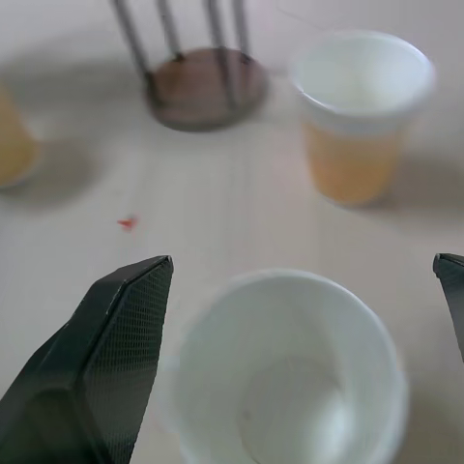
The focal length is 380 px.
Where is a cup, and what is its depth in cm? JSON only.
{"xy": [362, 82], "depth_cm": 23.4}
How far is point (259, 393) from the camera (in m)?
0.190
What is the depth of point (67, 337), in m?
0.063
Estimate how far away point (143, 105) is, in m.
0.324
